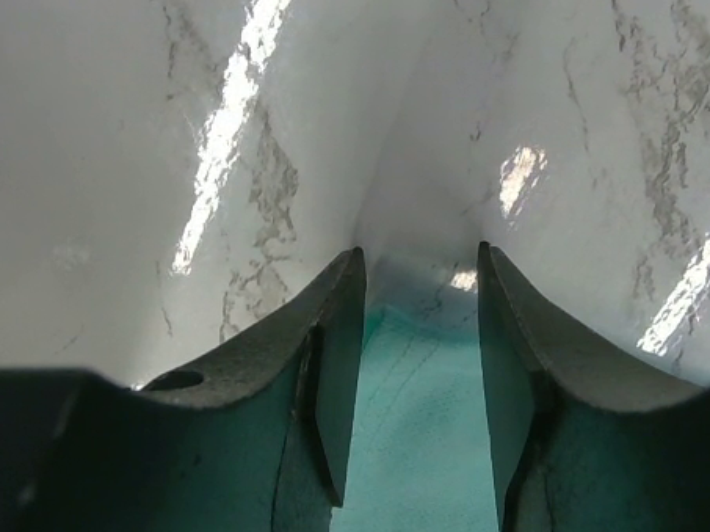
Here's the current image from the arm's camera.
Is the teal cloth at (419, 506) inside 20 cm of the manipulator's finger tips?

yep

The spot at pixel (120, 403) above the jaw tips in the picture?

nope

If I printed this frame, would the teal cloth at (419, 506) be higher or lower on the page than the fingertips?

lower

